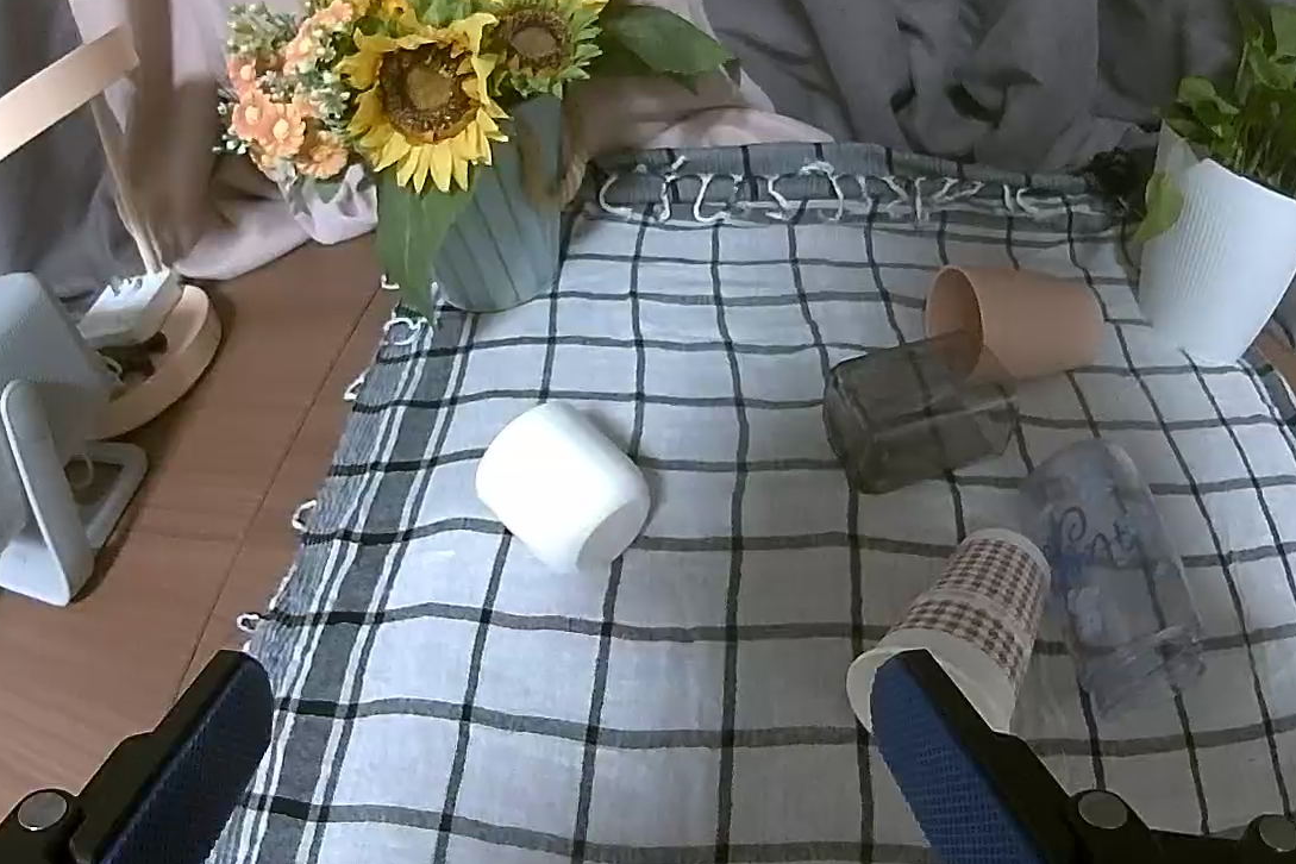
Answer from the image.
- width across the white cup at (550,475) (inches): 3.2
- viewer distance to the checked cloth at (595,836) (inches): 10.8
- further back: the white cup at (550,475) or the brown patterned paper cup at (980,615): white cup
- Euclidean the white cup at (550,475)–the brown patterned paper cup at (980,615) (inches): 7.8
